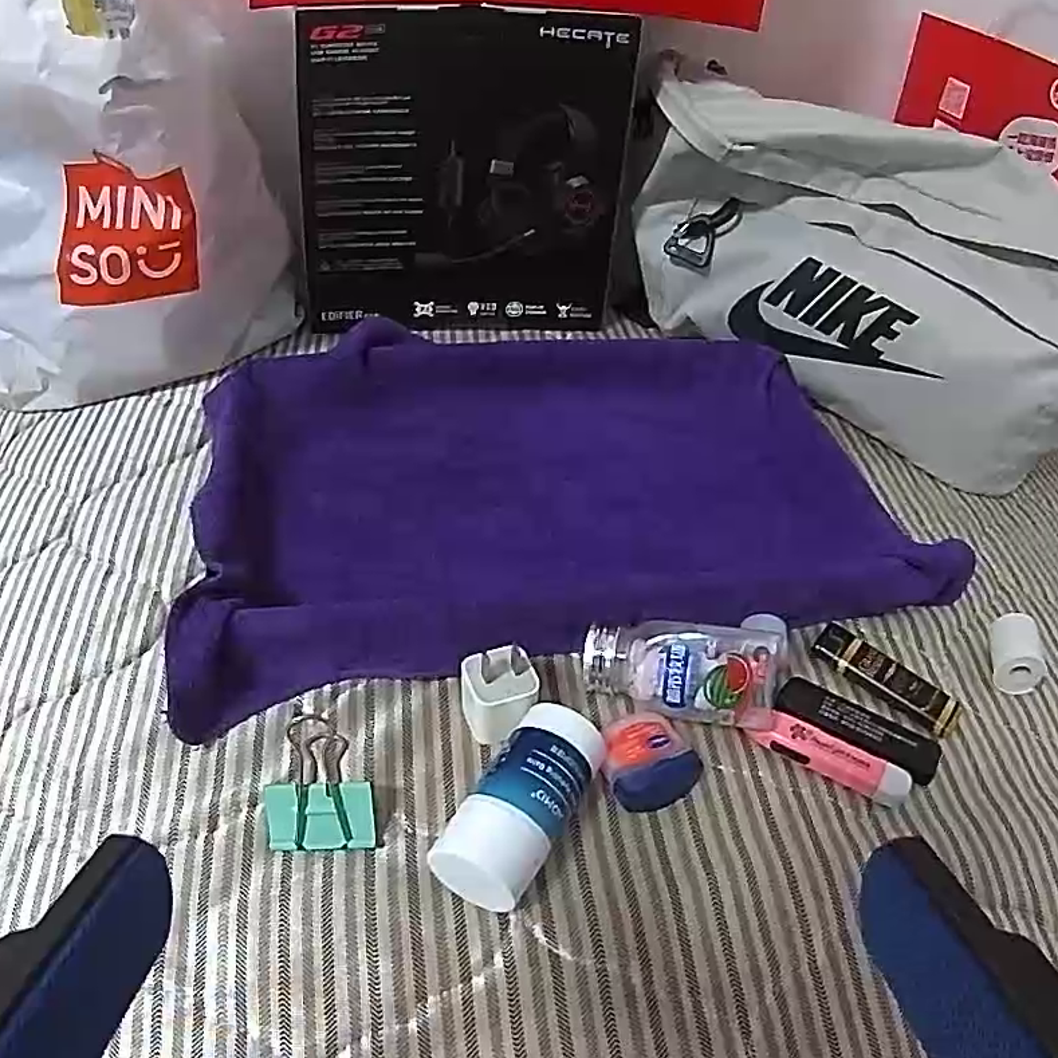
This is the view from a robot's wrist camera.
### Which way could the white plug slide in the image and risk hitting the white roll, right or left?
Right.

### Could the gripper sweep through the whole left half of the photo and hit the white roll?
No.

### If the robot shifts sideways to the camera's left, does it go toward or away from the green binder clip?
Toward.

